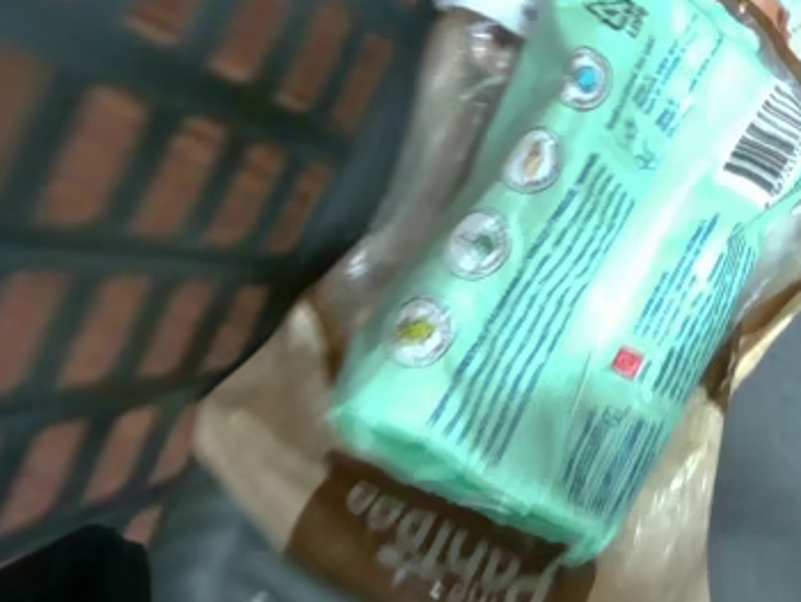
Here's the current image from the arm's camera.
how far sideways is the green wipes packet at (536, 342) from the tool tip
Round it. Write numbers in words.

right by one centimetre

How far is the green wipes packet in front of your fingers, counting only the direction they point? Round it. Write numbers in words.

six centimetres

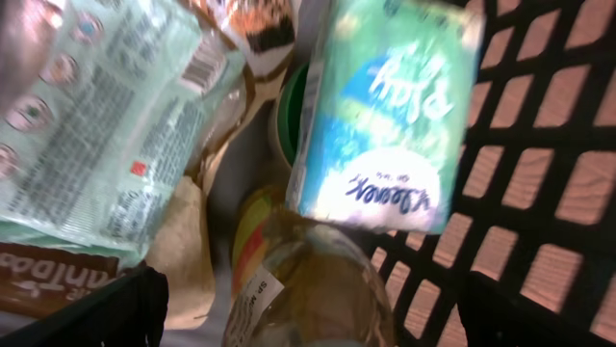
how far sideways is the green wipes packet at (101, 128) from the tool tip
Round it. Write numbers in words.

left by eight centimetres

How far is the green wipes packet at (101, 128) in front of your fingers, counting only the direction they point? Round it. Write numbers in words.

five centimetres

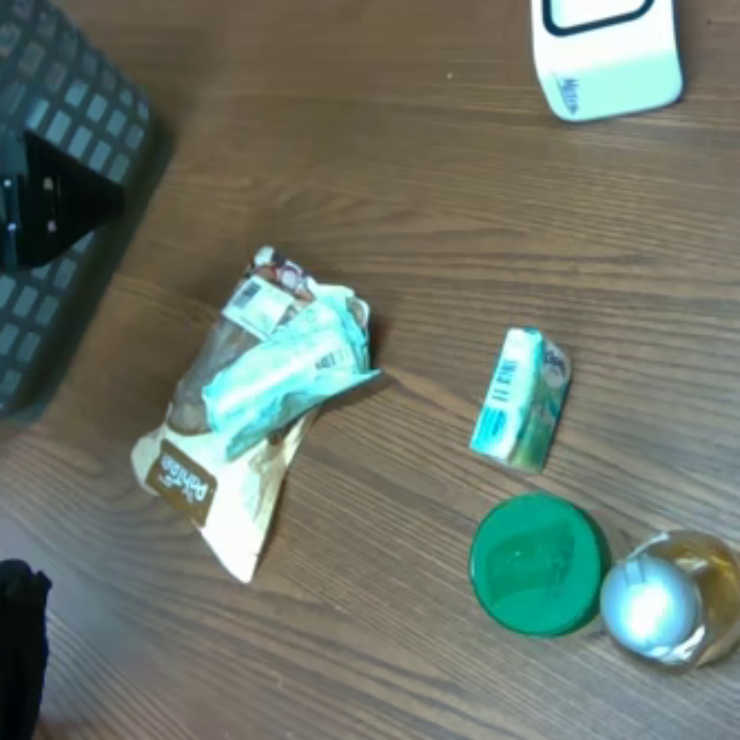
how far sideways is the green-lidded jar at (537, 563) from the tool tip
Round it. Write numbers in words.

right by five centimetres

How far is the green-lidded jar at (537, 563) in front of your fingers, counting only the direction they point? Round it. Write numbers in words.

nineteen centimetres

